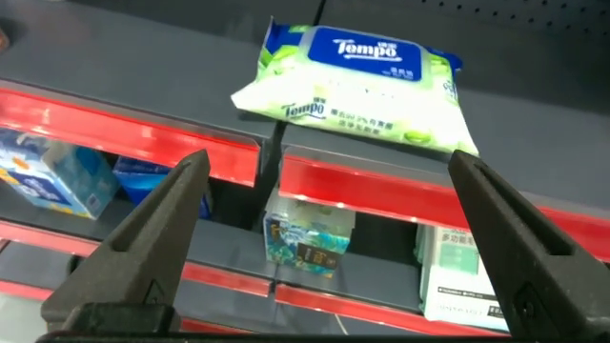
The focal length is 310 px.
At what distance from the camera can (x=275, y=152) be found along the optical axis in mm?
282

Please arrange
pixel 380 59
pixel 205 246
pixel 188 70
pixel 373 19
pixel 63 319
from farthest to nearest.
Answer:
pixel 205 246
pixel 373 19
pixel 188 70
pixel 380 59
pixel 63 319

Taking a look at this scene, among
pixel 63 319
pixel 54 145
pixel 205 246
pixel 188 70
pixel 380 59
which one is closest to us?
pixel 63 319

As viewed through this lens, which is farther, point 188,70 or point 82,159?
point 82,159

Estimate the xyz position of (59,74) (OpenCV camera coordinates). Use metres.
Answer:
(-0.232, -0.091, 0.293)

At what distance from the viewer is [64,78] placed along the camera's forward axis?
11.43 inches

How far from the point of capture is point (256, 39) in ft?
1.17

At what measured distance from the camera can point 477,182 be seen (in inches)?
4.00

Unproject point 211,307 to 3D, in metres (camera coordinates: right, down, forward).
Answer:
(-0.206, 0.306, 0.690)

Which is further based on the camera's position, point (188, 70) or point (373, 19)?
point (373, 19)

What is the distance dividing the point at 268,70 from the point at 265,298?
0.57m

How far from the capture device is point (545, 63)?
0.38m

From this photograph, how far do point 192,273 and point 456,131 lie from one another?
575mm

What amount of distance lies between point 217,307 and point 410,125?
624mm

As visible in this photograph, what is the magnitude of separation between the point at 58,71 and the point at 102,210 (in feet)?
1.48

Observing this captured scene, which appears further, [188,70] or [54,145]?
[54,145]

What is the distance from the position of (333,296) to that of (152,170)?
0.42 m

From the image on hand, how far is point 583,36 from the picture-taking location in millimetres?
413

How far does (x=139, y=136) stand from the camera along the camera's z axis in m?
0.28

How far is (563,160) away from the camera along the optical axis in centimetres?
29.1

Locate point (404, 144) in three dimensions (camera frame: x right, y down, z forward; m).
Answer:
(0.092, -0.024, 0.282)

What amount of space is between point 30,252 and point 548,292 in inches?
48.06

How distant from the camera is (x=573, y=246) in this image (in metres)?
0.07
